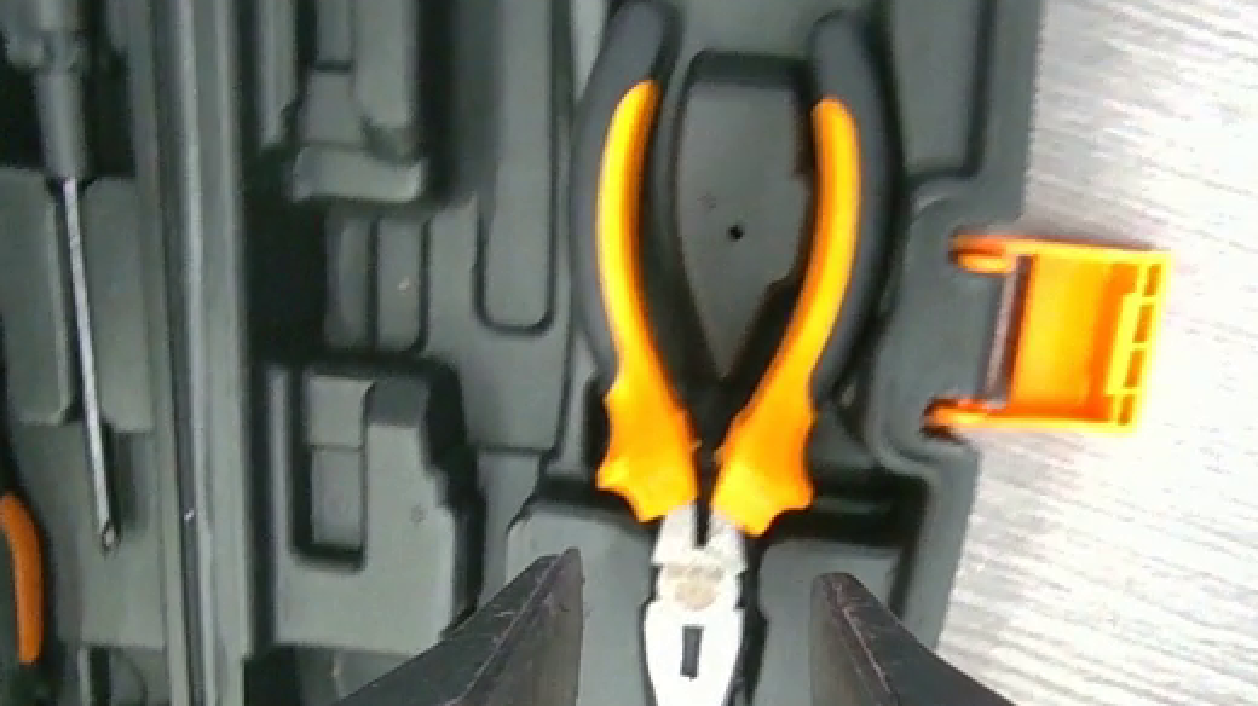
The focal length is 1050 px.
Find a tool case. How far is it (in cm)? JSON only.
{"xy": [354, 30], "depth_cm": 19.2}
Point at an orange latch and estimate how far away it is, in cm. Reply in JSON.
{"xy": [1072, 346], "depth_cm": 21.3}
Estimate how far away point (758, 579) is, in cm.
21.0
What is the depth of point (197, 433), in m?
0.211
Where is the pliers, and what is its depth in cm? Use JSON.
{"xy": [651, 465], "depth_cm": 19.8}
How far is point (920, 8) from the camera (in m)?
0.178
